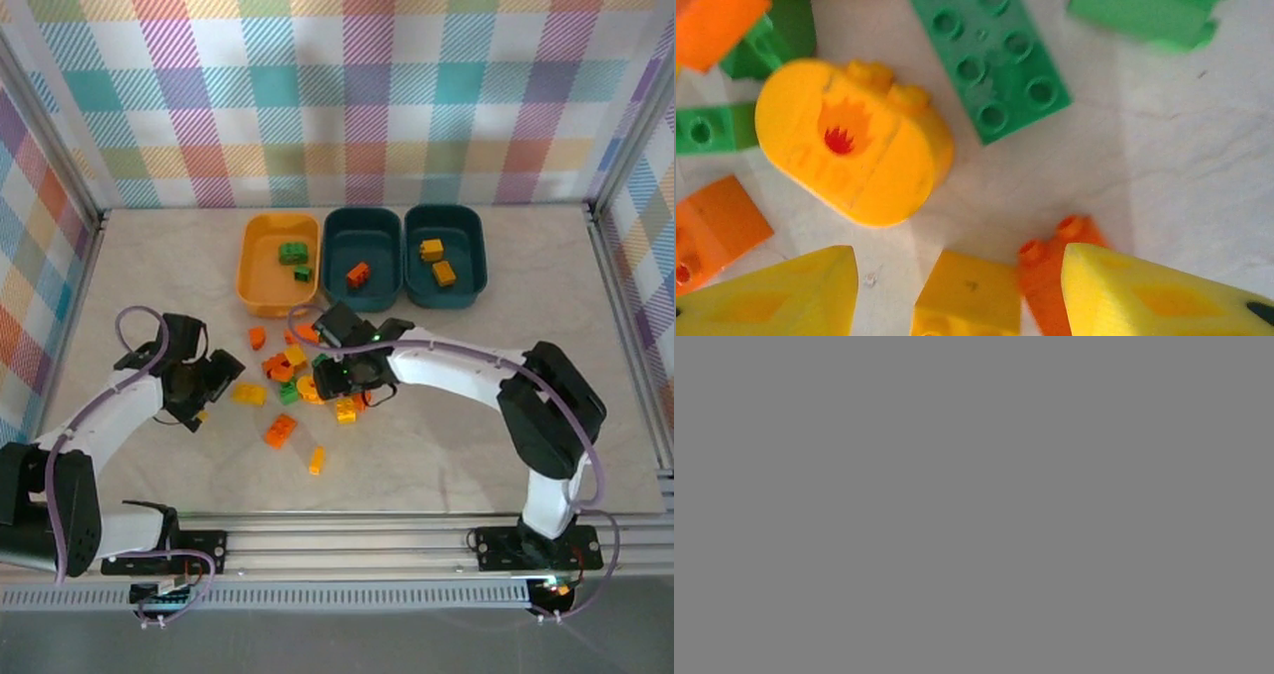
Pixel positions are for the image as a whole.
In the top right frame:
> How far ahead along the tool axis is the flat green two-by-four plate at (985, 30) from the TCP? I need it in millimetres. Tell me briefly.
51 mm.
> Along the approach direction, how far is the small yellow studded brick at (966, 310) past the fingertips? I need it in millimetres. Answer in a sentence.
The small yellow studded brick at (966, 310) is 11 mm ahead.
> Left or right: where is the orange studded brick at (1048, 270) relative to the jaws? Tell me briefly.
My answer: right.
